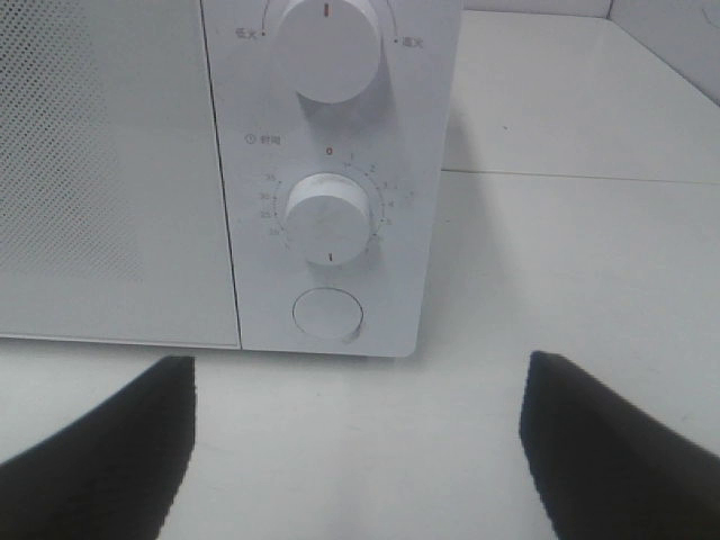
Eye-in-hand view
- How far off are the gripper fingertips from the round button at (327, 314) in meters?
- 0.160m
